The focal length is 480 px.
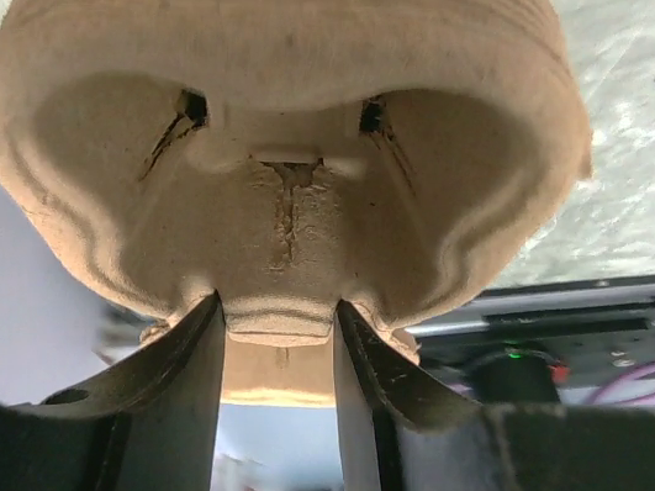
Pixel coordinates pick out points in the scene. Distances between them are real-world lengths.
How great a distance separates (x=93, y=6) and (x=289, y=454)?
583mm

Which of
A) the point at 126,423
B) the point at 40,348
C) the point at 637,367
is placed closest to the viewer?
the point at 126,423

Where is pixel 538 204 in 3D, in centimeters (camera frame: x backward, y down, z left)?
(-9.4, -0.8, -4.0)

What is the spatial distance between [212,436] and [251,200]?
6.4 cm

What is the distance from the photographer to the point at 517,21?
2.75 inches

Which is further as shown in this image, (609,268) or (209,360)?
(609,268)

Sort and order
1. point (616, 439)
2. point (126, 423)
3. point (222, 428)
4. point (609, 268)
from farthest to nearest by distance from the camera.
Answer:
point (222, 428)
point (609, 268)
point (126, 423)
point (616, 439)

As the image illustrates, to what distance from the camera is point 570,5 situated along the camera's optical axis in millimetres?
176

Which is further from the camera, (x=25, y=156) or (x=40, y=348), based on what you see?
(x=40, y=348)

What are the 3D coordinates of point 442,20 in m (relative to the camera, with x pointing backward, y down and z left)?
(-0.064, -0.030, -0.015)

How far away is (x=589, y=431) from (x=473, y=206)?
0.241 ft

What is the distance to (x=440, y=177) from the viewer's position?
0.364 feet

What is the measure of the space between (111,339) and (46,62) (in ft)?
1.095

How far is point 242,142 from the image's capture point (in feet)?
0.435

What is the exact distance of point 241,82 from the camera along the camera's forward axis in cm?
6.6

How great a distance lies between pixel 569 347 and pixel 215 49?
378mm

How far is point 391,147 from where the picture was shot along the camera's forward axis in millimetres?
128

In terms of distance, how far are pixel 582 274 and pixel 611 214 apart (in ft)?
0.191

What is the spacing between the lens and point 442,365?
379mm

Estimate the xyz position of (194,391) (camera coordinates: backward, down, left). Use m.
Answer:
(-0.100, 0.031, 0.028)

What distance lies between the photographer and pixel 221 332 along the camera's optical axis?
132 millimetres

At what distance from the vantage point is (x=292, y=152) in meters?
0.137

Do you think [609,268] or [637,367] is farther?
[637,367]
